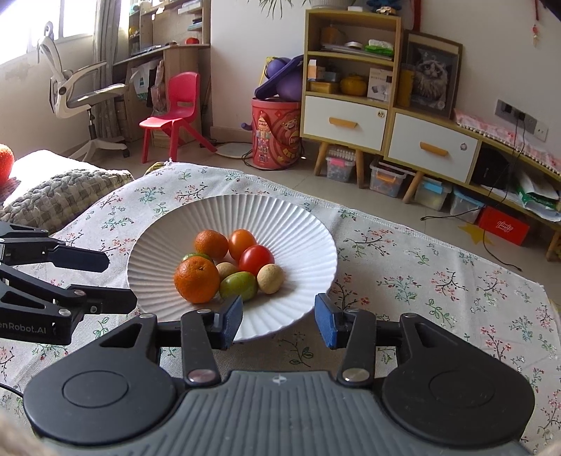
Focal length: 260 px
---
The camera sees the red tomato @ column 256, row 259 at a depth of 0.247 m.
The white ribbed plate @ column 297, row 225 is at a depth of 0.298 m.
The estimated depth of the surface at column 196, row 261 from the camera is 0.217 m.
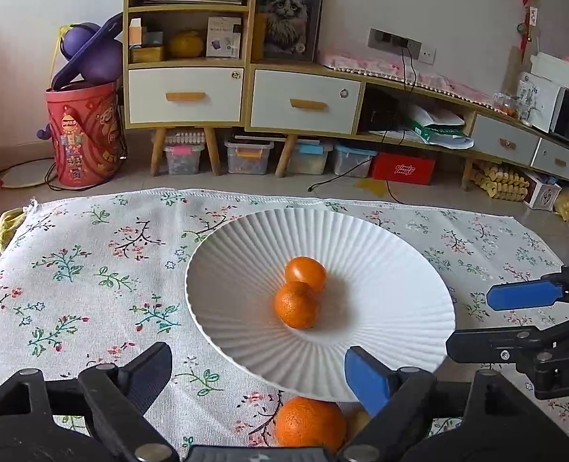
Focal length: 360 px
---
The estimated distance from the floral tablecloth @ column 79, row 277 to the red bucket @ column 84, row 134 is 0.929 m.
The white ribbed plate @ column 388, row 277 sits 0.306 m from the camera.
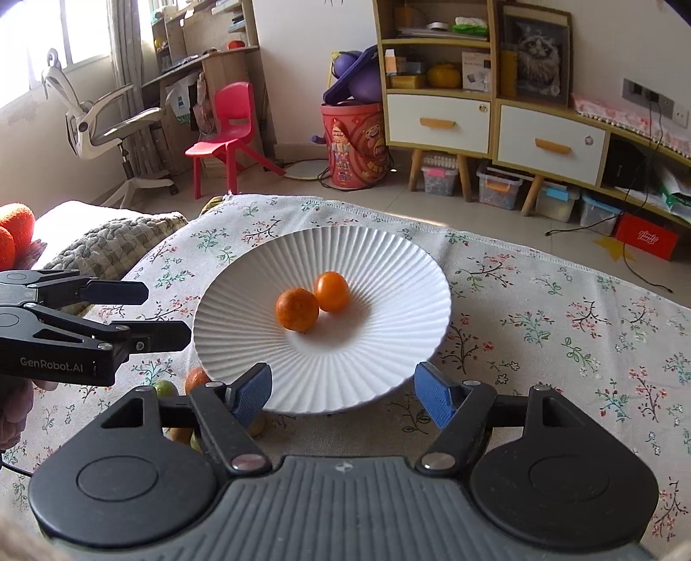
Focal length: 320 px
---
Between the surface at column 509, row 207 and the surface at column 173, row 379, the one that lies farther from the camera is the surface at column 509, row 207.
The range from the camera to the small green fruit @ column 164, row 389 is 0.217 m.
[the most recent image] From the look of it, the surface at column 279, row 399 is 0.191 m from the camera.
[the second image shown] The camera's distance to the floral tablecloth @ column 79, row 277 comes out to 0.273 m.
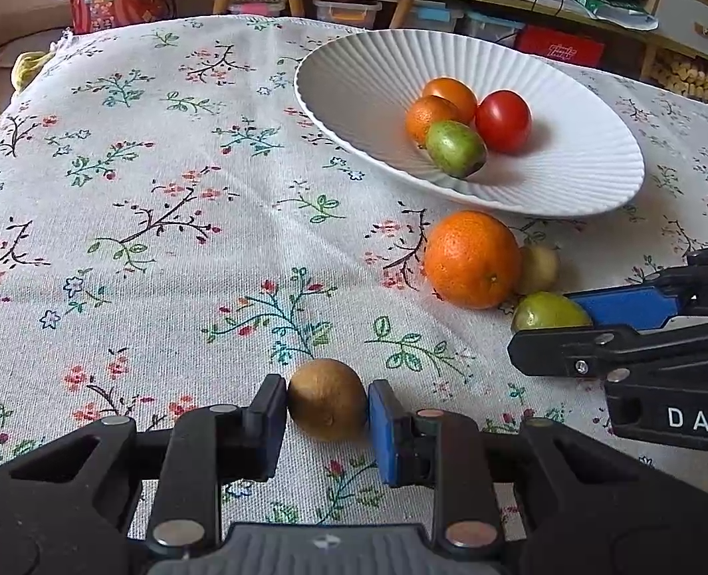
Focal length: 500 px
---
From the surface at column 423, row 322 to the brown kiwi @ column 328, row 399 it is 0.071 m.
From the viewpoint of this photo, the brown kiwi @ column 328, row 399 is 0.145 m away.
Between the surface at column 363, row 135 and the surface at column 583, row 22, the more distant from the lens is the surface at column 583, row 22.
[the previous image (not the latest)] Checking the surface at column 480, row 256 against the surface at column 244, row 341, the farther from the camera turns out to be the surface at column 480, row 256.
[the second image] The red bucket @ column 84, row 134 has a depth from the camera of 0.992 m.
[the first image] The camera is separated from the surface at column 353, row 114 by 0.951 m.
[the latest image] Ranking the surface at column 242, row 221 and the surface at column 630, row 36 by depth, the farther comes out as the surface at column 630, row 36.
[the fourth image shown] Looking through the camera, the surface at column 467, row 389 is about 0.185 m away.
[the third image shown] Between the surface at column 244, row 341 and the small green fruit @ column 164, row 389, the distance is 0.078 m.
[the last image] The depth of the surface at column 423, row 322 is 0.204 m.
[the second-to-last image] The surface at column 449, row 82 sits 0.916 m from the camera.
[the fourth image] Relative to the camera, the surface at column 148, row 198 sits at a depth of 0.228 m.
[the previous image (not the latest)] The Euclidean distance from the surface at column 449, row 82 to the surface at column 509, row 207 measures 0.506 m.
